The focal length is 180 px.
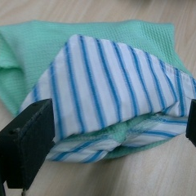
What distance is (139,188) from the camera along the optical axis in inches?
5.39

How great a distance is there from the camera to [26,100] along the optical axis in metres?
0.116

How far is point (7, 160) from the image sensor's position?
6.5 cm

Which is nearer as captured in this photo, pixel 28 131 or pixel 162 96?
pixel 28 131

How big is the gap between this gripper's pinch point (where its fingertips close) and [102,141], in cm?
3.1

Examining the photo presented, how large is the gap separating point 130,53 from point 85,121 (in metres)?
0.065

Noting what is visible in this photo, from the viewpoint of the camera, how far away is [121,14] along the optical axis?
0.205 m

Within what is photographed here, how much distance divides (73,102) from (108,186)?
7.0cm

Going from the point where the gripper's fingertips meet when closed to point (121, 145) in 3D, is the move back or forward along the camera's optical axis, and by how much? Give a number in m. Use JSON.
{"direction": "forward", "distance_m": 0.026}

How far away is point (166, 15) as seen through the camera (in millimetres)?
213

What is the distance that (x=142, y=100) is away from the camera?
13.4 centimetres

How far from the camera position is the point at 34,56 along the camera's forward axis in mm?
150

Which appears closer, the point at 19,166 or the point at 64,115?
the point at 19,166

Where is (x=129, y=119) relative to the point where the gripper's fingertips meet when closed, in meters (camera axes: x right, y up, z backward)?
(0.010, -0.010, -0.025)

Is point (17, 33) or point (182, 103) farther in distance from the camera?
point (17, 33)

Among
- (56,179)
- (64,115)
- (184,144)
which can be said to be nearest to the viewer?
(64,115)

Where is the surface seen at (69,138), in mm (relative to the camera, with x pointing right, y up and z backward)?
(-20, -28, -125)

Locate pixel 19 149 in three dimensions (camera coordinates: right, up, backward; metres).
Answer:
(-0.028, -0.019, -0.064)

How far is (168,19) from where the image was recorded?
211mm

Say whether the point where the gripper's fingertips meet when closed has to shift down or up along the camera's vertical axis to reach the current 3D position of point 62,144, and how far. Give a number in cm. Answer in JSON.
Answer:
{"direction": "down", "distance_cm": 2.6}

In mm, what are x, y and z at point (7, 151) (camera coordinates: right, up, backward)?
(-32, -19, -64)

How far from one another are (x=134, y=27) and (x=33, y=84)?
11.6 centimetres

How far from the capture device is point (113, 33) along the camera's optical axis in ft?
0.589

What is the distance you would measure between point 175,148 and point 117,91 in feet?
0.247

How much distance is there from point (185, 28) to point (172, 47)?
0.047 meters

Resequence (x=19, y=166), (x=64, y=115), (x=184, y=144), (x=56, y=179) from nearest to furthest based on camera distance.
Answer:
(x=19, y=166), (x=64, y=115), (x=56, y=179), (x=184, y=144)

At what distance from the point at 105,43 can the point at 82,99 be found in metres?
0.046
